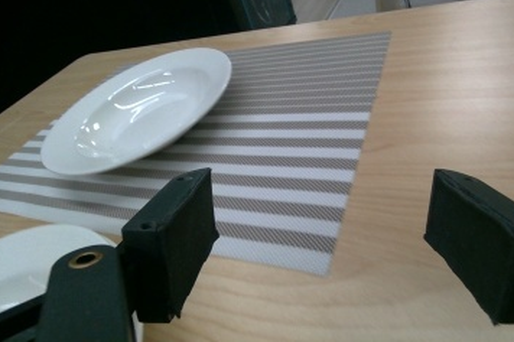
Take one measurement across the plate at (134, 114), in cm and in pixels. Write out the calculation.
True size ~ 20.2 cm
Edges: (42, 159), (229, 65)
Apparent size = sqrt((229 - 42)**2 + (159 - 65)**2) = 209 px
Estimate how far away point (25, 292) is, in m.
0.194
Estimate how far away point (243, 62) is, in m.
0.414
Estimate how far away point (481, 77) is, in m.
0.265
